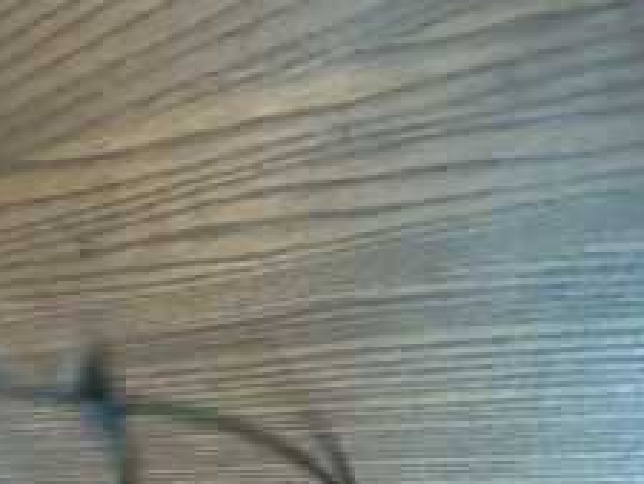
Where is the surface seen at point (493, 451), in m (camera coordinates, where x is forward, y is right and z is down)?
(0.296, 0.052, 0.065)

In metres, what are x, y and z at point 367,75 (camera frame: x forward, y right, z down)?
(0.263, 0.012, -0.046)

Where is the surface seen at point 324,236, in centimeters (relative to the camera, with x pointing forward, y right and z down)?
(28.6, 0.0, -0.2)

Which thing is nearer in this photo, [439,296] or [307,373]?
[439,296]

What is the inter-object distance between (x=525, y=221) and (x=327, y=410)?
0.094 metres

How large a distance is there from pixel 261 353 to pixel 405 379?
0.160 ft

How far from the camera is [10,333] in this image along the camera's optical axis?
0.347 m

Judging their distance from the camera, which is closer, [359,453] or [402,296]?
[402,296]

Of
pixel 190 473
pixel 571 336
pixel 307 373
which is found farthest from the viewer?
pixel 190 473

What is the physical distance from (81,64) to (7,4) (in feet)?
0.105

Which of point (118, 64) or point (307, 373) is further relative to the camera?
point (307, 373)

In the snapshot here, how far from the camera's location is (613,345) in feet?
0.885

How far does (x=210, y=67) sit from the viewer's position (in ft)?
0.910

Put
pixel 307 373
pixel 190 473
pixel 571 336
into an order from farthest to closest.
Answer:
pixel 190 473 → pixel 307 373 → pixel 571 336

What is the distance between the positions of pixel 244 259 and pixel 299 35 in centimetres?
7.5

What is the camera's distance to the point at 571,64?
24.5cm

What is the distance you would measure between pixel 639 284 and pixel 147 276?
15.4 centimetres

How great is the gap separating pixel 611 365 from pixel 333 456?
0.097 m

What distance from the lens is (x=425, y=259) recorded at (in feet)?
0.914

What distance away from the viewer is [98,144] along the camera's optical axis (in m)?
0.301

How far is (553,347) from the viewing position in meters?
0.276

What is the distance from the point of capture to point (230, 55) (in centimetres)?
27.4

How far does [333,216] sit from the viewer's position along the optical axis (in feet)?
0.928
